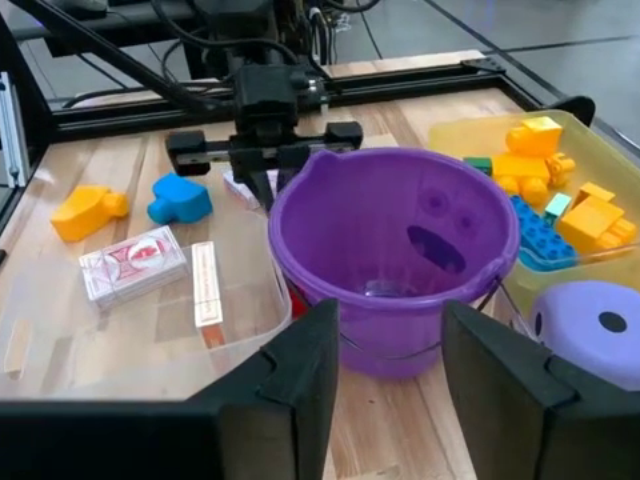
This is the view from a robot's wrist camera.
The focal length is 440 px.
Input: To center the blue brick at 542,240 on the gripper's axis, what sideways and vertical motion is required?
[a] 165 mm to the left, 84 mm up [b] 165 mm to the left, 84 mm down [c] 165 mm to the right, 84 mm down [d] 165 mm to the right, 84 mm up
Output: c
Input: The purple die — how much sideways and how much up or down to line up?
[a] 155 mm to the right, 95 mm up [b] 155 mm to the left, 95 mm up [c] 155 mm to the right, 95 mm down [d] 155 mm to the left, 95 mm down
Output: c
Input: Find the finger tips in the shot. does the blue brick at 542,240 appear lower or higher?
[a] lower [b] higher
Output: b
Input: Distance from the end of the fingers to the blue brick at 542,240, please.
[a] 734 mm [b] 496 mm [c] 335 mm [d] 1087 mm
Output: c
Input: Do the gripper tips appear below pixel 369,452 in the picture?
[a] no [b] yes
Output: a
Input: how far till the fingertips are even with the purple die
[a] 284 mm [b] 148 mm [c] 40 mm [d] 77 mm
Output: b
